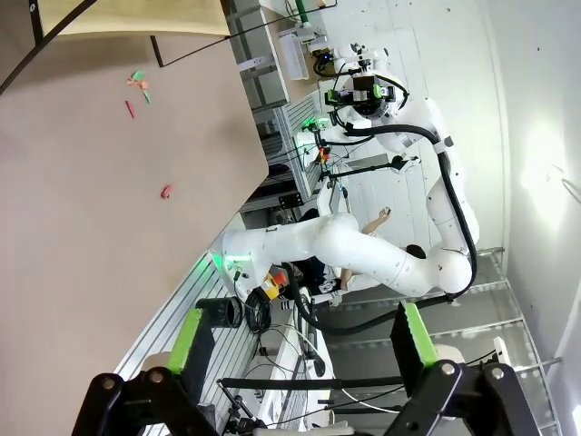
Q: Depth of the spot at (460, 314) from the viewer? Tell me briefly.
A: 324 cm, roughly.
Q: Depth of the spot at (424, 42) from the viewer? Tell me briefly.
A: 285 cm, roughly.
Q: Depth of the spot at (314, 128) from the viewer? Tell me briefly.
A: 235 cm, roughly.
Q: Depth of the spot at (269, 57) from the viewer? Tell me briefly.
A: 174 cm, roughly.
